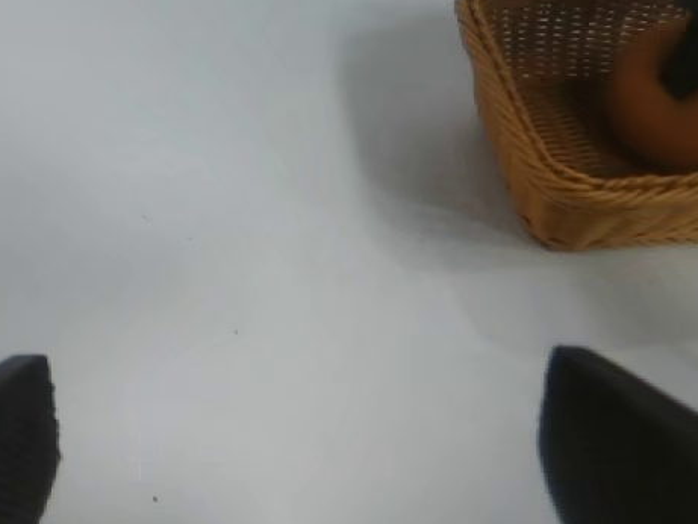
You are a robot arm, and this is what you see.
Query: what depth is point [124, 420] at
I need it in cm. Digits only.
Result: 38.5
Query: Give the 3D distance separating point [623, 358] and point [256, 394]. I need it in cm. Digits only.
Result: 19.5
Query: At which pixel can you see the basket, and how far away, in cm? If something is missing from the image, reply missing.
Result: [511, 97], 44.0 cm
